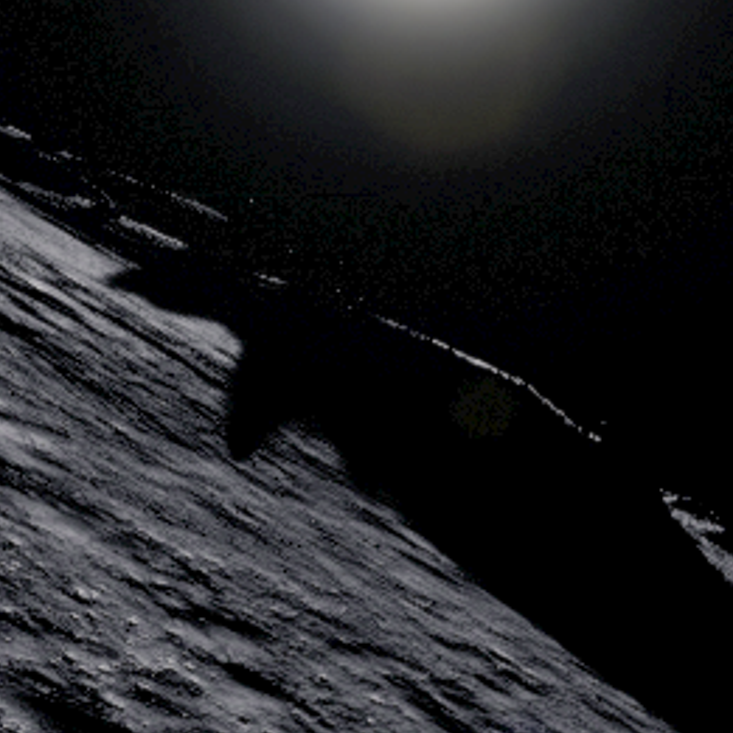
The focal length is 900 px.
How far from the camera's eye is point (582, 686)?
12.6 meters

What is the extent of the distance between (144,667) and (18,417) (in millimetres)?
5216

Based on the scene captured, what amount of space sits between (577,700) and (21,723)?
8.38m

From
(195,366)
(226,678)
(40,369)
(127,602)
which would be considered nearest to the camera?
(226,678)

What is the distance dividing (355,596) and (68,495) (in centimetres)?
360

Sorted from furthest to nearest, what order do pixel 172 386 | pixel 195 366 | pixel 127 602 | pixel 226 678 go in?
pixel 195 366
pixel 172 386
pixel 127 602
pixel 226 678

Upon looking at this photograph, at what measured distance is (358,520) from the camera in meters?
15.3

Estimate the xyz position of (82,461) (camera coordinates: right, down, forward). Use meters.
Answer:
(-3.21, 1.22, 11.00)

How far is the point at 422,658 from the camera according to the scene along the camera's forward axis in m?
10.3

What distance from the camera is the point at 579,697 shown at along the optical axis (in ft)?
39.3

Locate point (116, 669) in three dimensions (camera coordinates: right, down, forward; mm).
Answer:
(-1855, 2309, 6756)

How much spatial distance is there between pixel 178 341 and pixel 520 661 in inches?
524

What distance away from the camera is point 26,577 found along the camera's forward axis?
7.54m

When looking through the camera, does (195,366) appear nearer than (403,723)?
No

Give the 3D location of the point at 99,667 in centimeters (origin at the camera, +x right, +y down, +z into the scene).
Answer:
(-195, 226, 669)

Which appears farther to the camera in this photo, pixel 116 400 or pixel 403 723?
pixel 116 400

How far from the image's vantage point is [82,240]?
32065mm

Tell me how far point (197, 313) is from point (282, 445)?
12.5 m

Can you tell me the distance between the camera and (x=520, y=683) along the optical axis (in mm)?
11248

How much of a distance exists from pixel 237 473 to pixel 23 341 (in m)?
3.82

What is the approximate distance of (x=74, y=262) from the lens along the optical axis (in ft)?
85.3

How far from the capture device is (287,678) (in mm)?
8017

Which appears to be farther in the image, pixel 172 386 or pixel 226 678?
pixel 172 386
